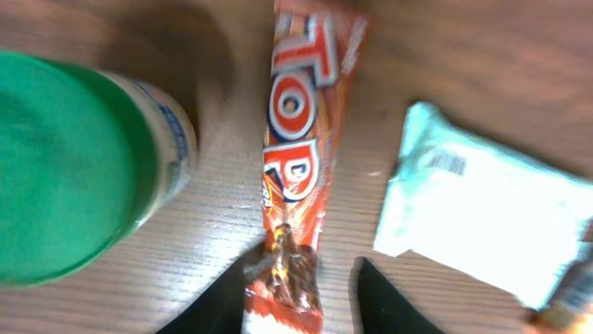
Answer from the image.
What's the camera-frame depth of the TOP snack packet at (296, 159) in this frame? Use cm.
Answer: 14.1 cm.
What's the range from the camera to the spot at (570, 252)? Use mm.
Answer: 169 mm, roughly.
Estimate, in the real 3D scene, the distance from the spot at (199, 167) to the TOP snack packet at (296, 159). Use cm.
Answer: Roughly 6.0 cm.
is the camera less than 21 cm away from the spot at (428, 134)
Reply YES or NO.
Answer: YES
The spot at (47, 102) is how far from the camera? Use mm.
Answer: The depth is 78 mm.
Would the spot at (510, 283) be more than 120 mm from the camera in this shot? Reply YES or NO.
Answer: YES
